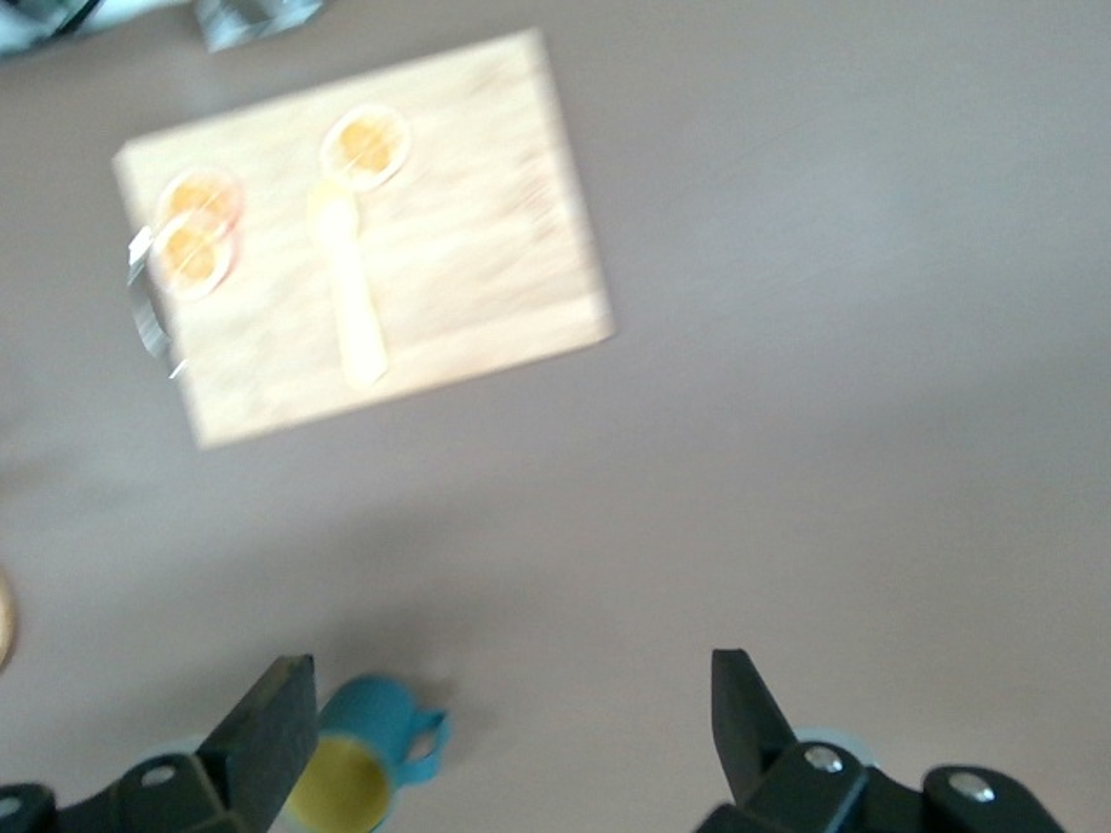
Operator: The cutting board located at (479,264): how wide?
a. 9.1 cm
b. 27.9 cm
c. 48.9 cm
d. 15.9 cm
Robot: b. 27.9 cm
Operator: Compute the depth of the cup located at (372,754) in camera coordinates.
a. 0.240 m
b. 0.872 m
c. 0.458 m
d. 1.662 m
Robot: c. 0.458 m
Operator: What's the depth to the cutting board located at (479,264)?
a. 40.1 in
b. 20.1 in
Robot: b. 20.1 in
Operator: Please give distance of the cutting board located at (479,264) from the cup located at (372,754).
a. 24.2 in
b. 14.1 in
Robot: b. 14.1 in
